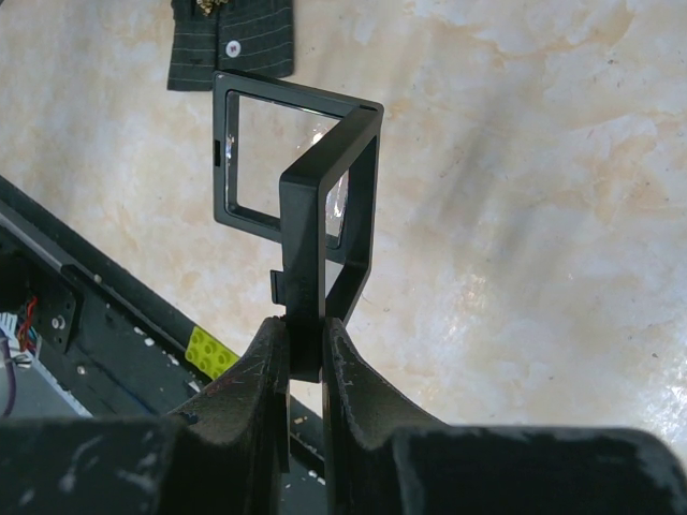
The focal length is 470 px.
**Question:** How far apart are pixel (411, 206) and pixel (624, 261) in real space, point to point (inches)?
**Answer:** approx. 4.5in

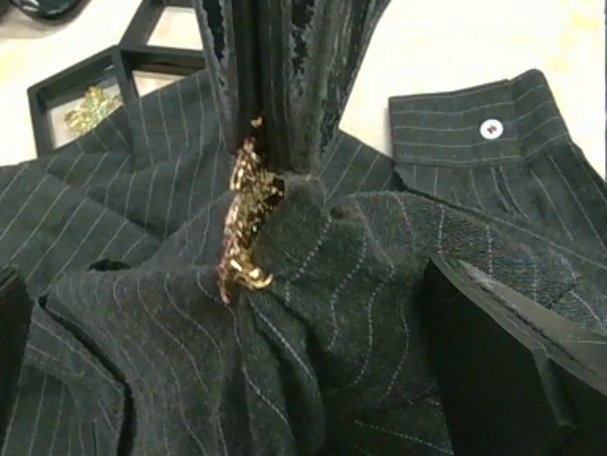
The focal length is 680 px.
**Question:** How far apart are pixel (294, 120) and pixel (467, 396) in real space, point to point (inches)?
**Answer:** approx. 2.4in

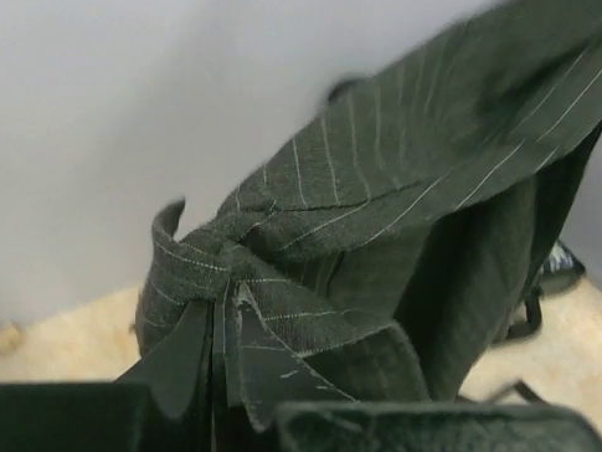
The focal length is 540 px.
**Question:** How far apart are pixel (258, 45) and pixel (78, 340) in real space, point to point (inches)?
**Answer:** approx. 18.7in

